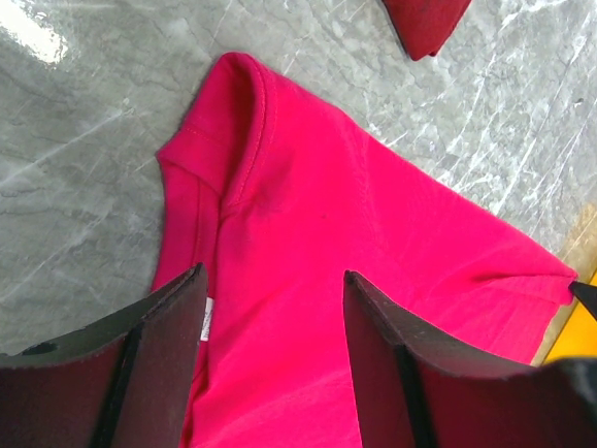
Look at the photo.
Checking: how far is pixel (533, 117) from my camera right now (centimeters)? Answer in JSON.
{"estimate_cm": 39.3}
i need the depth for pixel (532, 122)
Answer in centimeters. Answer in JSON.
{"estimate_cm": 39.4}
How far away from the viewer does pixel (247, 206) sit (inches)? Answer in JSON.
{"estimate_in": 8.3}
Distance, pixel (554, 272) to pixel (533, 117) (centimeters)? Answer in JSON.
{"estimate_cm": 24.9}
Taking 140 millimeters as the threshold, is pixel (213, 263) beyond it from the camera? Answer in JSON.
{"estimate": true}
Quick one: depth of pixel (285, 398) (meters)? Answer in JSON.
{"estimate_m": 0.271}
